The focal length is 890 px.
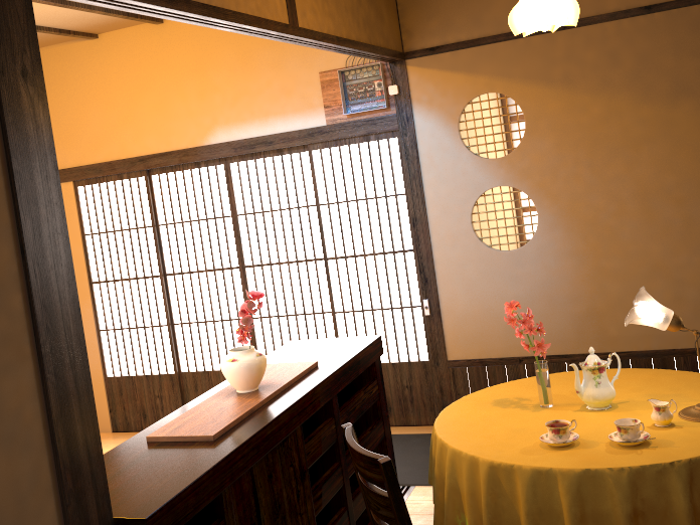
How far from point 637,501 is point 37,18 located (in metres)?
4.59

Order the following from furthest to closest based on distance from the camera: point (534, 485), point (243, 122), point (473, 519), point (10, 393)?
point (243, 122)
point (473, 519)
point (534, 485)
point (10, 393)

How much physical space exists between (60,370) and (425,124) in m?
3.95

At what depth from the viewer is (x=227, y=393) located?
141 inches

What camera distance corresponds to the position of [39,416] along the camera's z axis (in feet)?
7.21

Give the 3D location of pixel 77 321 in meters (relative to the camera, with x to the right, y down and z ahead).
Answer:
(-0.73, 0.16, 2.35)

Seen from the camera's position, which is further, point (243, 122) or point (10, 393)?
point (243, 122)

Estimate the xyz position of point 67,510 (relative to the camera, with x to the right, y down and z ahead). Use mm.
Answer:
(-714, 627, 2251)

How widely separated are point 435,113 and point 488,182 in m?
0.56

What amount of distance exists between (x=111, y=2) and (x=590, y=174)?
11.8ft

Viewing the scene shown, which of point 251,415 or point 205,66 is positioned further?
point 205,66

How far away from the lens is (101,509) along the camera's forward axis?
7.81 ft

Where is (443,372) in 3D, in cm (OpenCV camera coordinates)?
(61, 73, 604)

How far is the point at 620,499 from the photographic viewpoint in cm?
308

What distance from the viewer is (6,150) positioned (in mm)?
2149

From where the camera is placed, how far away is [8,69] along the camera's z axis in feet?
7.10

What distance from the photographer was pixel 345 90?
5950 millimetres

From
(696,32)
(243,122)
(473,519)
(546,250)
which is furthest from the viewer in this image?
(243,122)

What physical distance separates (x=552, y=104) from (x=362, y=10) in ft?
4.46

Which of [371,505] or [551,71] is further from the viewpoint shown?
[551,71]

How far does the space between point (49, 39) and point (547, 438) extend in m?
4.80

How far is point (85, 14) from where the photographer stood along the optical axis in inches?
226

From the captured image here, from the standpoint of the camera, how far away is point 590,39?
543cm
